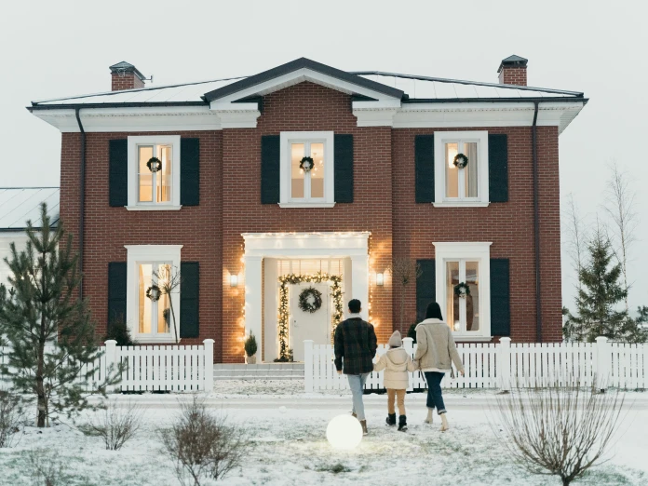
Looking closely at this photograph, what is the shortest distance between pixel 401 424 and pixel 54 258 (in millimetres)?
4945

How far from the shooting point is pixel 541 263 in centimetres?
1919

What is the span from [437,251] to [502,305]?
6.16 feet

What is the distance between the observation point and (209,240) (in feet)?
64.4

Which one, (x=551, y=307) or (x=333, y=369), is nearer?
(x=333, y=369)

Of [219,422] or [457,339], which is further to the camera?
[457,339]

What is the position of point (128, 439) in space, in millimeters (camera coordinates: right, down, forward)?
(-2313, 2324, 10147)

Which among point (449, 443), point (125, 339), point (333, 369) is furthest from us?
point (125, 339)

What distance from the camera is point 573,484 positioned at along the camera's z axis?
26.6 ft

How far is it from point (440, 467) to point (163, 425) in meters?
4.40

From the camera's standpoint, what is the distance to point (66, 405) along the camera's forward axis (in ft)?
35.5

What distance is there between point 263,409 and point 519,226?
815cm

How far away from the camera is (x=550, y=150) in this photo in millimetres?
19406

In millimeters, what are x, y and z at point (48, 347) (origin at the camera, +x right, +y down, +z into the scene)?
(-4719, 1797, 14763)

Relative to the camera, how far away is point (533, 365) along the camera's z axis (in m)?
15.4

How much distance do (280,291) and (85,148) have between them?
560 centimetres

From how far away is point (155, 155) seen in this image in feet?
65.1

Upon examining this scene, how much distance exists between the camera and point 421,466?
28.9 ft

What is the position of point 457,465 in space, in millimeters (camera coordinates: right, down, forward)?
(1384, 2299, 8858)

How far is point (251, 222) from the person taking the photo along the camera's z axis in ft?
62.8

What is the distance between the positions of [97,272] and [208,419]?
11596mm

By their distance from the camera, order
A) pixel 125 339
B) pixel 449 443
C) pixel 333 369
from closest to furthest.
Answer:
pixel 449 443 < pixel 333 369 < pixel 125 339

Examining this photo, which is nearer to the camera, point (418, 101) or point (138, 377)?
point (138, 377)
